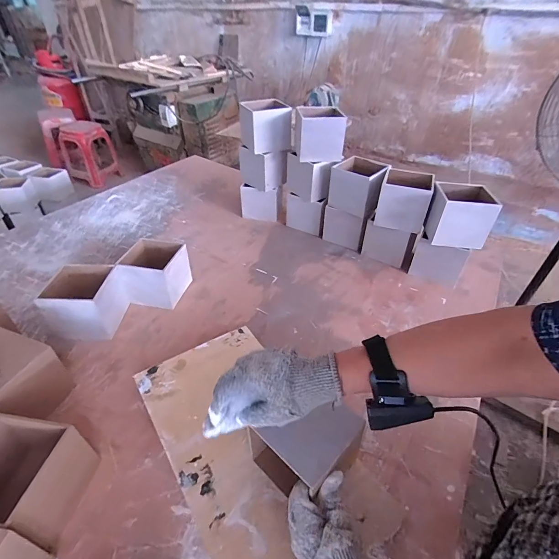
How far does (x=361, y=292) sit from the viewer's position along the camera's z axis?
792mm

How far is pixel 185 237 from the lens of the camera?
977 mm

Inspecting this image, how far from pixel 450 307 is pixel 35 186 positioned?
174.2 cm

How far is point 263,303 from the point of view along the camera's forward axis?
0.770 m

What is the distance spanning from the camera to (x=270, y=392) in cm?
35.4

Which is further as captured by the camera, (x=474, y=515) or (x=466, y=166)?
(x=466, y=166)

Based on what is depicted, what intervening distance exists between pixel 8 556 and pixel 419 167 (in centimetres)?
281.8

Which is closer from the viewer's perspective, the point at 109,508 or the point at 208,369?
the point at 109,508

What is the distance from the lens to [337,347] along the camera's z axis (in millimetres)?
671

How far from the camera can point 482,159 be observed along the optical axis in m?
2.264

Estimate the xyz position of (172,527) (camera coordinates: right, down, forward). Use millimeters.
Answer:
(-139, 324, 430)

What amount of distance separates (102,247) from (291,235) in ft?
1.775

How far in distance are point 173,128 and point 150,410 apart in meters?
2.496

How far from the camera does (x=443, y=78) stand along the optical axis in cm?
211.2

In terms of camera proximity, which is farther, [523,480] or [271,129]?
[523,480]

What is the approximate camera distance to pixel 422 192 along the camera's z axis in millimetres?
733

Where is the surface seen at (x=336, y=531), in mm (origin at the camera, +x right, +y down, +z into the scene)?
(60, 266, 348)

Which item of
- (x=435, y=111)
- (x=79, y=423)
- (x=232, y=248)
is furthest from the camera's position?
(x=435, y=111)

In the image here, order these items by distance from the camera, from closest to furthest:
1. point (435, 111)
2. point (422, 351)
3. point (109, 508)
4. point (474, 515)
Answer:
1. point (422, 351)
2. point (109, 508)
3. point (474, 515)
4. point (435, 111)

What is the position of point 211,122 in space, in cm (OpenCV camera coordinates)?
(-50.3, -115.5, 242.7)

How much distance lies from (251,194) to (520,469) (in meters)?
1.322

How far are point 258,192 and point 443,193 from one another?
1.672 feet

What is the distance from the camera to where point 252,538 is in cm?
41.7
